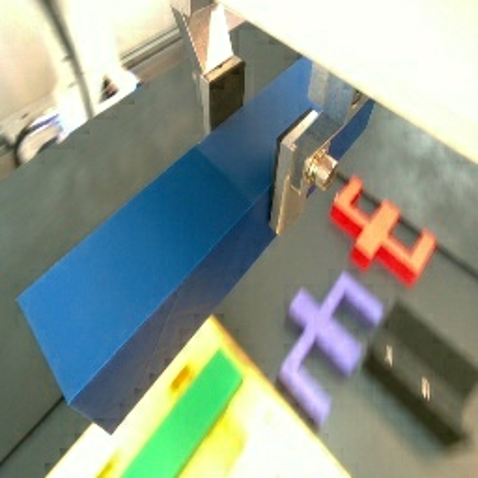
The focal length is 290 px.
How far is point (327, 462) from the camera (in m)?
0.303
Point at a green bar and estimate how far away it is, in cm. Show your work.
Position in the image: (202, 406)
Edge pixels: (171, 413), (204, 437)
Span in pixels = √((204 − 171)² + (437 − 413)²) = 41 px
Actual span ≈ 3.9 cm
Depth = focal length × actual span / span in pixels = 290 × 3.9 / 41 = 27.6 cm
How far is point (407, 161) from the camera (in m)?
0.519
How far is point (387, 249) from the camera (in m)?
0.467
